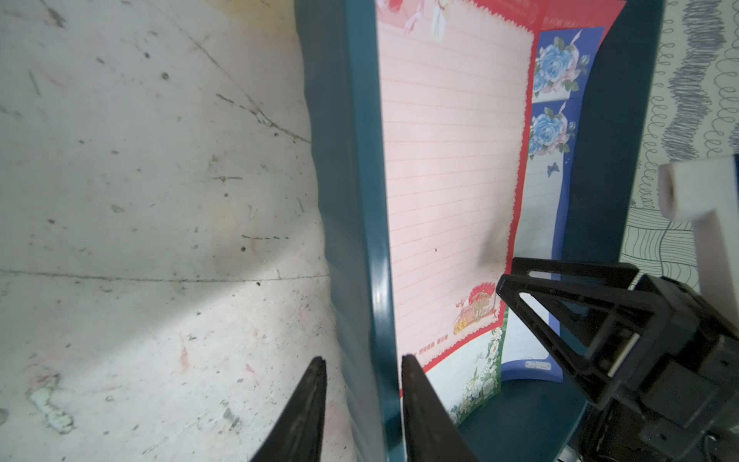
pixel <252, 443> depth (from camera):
13.6 cm
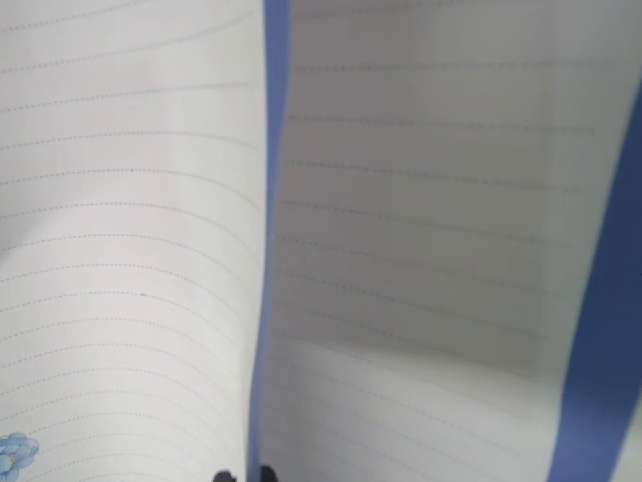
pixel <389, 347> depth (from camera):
11.2 cm
